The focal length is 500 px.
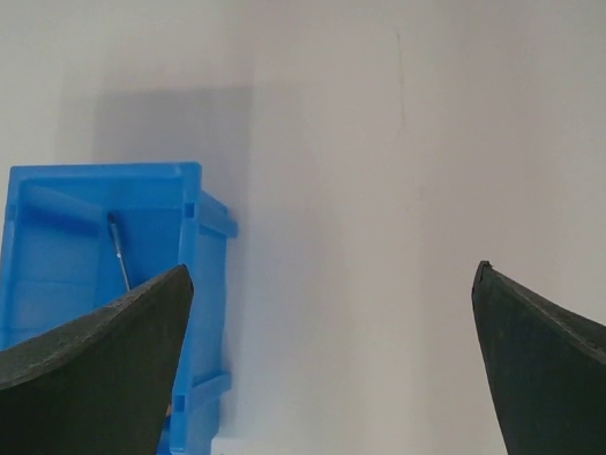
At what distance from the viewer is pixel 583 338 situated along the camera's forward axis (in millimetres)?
87

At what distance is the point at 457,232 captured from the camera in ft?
1.451

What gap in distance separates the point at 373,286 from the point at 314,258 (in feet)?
0.197

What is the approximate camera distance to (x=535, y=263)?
0.427 m

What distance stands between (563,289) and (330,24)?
0.333 m

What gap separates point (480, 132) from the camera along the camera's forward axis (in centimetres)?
45.2

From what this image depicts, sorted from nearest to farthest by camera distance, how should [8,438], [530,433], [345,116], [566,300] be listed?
[8,438], [530,433], [566,300], [345,116]

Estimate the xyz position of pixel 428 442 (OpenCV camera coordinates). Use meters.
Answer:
(0.108, 0.184, 0.421)

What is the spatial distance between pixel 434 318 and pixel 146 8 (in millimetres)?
429

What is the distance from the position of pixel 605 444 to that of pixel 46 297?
0.435 metres

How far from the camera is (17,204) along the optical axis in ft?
1.288

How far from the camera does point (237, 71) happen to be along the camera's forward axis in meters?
0.501

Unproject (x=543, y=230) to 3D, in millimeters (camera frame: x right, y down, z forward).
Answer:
(214, 3, 430)

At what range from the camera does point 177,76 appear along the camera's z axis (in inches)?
20.13

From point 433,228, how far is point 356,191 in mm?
79

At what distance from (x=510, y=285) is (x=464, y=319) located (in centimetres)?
33.2

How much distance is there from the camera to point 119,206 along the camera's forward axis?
0.480 m

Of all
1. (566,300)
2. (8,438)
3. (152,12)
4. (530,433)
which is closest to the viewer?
(8,438)

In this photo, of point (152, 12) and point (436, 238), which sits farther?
point (152, 12)

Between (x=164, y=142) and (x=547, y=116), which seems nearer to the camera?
(x=547, y=116)

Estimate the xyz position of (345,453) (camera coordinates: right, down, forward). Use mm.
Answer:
(38, 195, 431)

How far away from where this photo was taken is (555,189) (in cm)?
43.3

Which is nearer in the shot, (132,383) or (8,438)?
(8,438)
